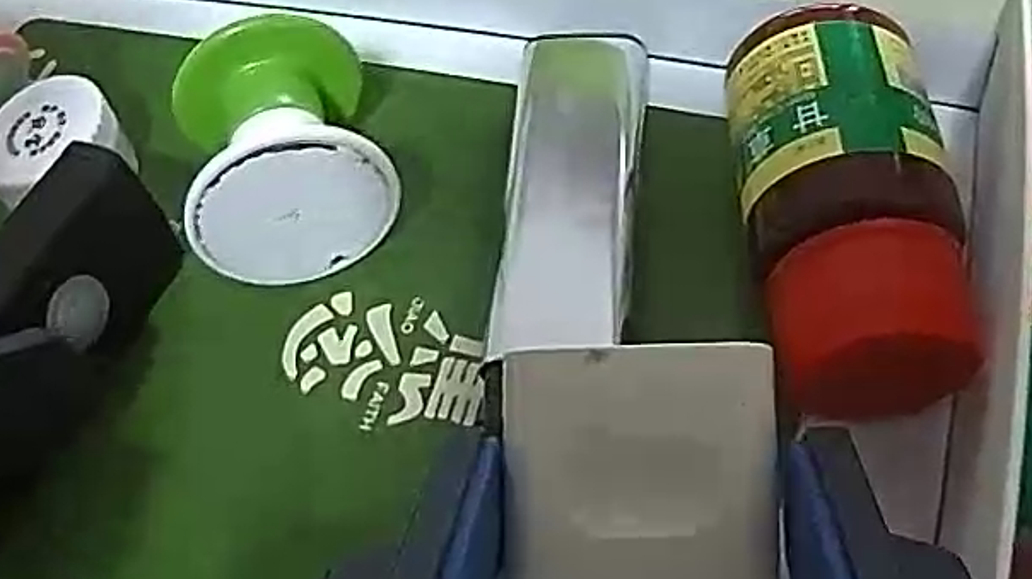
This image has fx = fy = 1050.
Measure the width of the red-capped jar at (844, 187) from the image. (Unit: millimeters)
29 mm

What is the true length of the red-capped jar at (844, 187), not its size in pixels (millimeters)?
61 mm

